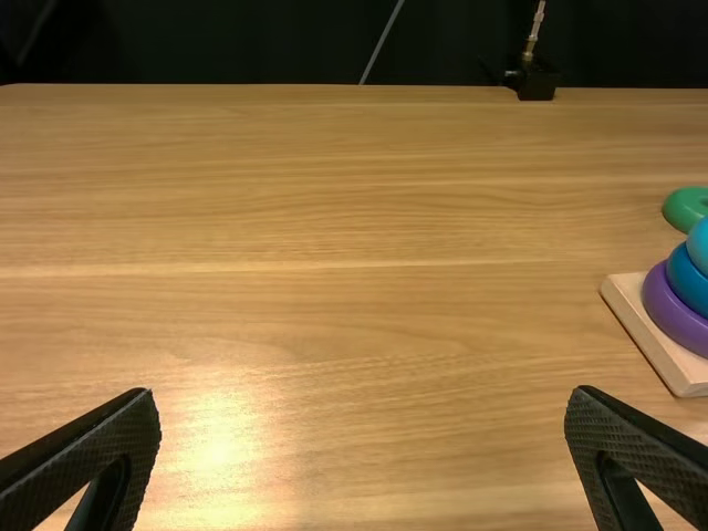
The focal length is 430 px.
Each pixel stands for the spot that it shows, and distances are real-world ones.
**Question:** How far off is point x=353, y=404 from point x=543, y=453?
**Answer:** 9.8 centimeters

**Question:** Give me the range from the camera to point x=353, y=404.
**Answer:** 23.1 centimeters

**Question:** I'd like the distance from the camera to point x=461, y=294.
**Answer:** 29.4 centimeters

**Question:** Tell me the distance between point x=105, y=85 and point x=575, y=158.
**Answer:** 57.0 centimeters

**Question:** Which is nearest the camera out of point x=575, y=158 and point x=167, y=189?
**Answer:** point x=167, y=189

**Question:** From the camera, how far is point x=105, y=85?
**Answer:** 54.8 centimeters

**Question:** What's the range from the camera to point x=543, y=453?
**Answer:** 21.4 centimeters

